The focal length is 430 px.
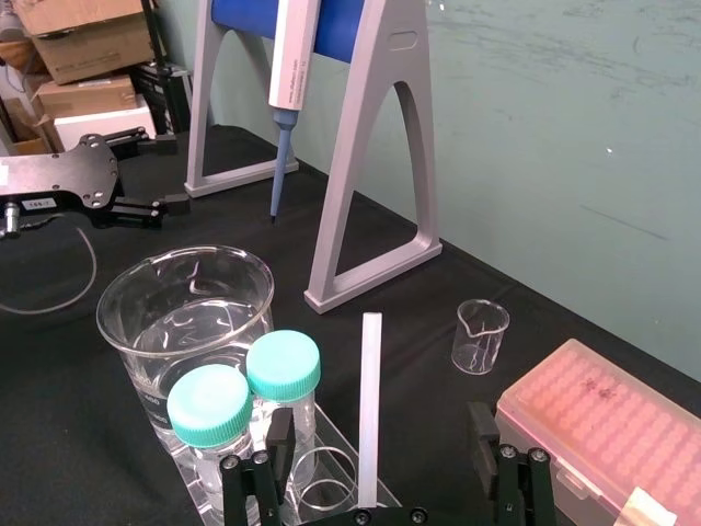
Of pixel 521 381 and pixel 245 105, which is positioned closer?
pixel 521 381

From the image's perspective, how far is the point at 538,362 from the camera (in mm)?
359

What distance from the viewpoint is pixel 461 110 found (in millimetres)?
728

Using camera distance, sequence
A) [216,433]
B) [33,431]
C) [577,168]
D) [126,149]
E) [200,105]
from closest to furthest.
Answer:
[216,433] → [33,431] → [126,149] → [200,105] → [577,168]

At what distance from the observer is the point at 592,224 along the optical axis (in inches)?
24.81

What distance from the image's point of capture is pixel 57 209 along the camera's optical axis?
346 millimetres

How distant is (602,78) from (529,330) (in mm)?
371

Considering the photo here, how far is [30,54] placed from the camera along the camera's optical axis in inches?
66.93

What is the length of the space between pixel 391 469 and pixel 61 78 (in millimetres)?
1791

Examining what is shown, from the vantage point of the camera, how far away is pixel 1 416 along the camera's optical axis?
31.0cm

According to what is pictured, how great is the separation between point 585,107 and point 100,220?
589 mm

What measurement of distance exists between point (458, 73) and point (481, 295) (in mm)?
446

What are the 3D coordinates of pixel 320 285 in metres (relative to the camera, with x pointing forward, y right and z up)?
(0.387, -0.031, -0.014)

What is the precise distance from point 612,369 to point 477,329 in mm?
98

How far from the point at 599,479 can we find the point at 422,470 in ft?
0.344

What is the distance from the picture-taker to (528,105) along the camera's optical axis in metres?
0.634

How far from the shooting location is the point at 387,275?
0.435m

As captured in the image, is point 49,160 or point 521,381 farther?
point 49,160

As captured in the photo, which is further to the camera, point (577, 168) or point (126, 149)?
point (577, 168)

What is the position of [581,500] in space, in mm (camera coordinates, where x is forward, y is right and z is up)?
(244, 129, -131)

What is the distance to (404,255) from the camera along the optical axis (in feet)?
1.479

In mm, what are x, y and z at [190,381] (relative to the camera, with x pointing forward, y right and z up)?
(187, -72, -49)

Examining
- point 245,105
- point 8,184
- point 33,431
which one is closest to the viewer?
point 33,431
